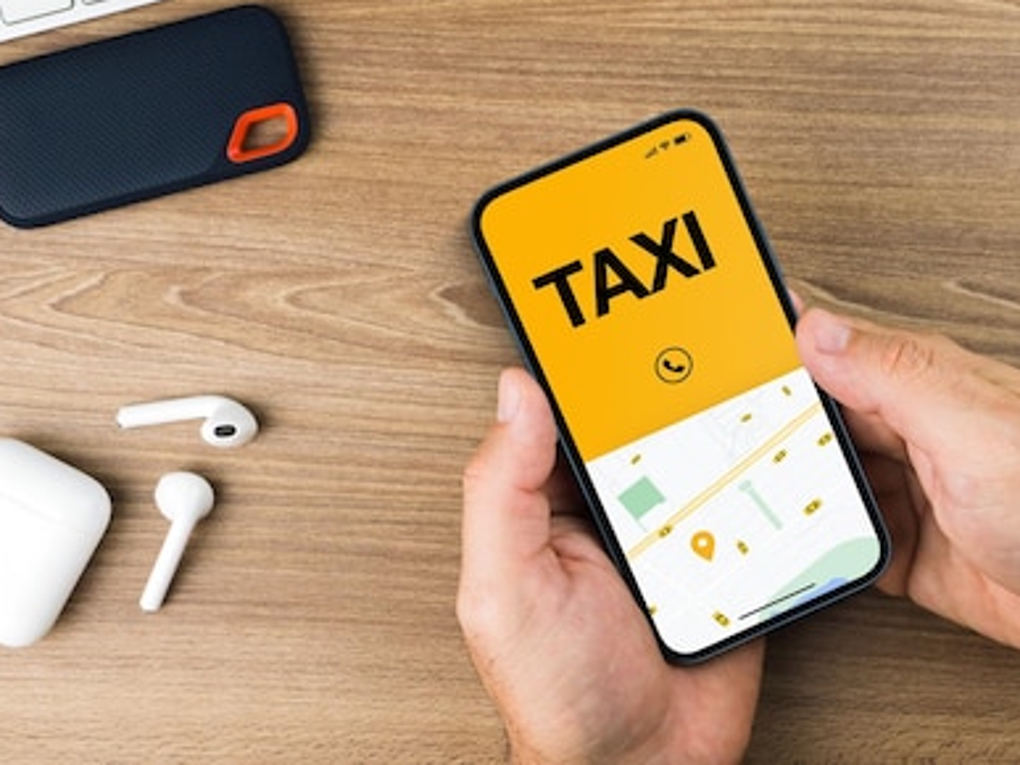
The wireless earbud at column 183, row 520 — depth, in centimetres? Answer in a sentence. From the viewpoint of this photo, the wireless earbud at column 183, row 520 is 69.2 centimetres away.
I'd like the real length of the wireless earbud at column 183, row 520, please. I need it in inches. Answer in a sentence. In real life, the wireless earbud at column 183, row 520 is about 1.6 inches long.
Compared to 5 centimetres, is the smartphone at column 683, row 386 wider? Yes
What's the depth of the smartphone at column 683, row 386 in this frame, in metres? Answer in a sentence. The distance from the camera to the smartphone at column 683, row 386 is 0.689 metres.
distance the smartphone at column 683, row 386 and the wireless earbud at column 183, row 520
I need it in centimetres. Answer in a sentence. The wireless earbud at column 183, row 520 lies at a distance from the smartphone at column 683, row 386 of about 14.9 centimetres.
